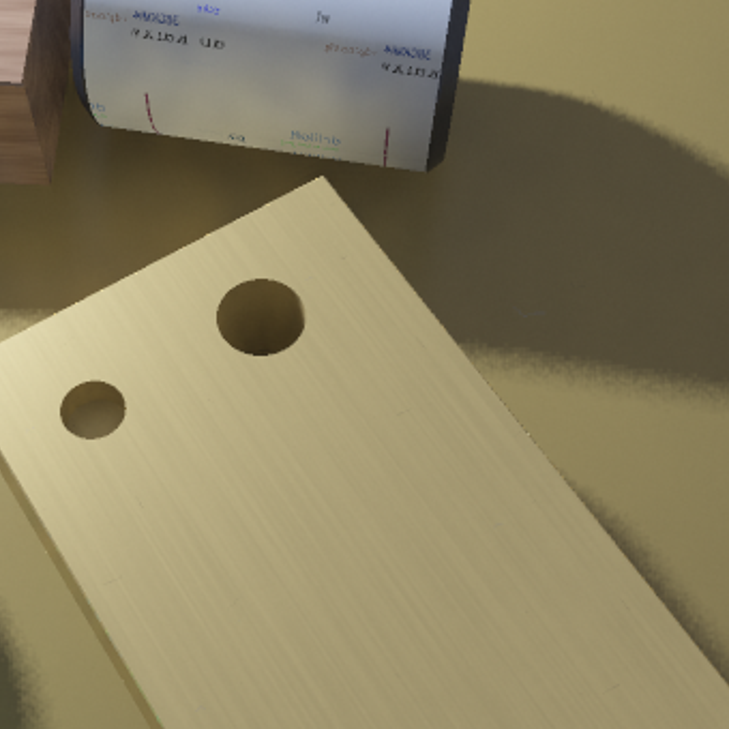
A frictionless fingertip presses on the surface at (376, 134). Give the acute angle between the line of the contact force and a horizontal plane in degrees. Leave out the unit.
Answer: 1
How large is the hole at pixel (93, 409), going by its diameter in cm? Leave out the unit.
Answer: 1.6
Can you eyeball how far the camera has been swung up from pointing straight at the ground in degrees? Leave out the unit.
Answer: 29
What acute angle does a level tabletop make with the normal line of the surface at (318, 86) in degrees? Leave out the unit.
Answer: 23
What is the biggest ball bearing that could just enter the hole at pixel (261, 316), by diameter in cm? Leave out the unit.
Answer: 2.2
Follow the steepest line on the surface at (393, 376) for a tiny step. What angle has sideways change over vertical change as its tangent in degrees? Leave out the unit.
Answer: 90
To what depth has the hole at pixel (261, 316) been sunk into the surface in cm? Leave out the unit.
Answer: 3.6
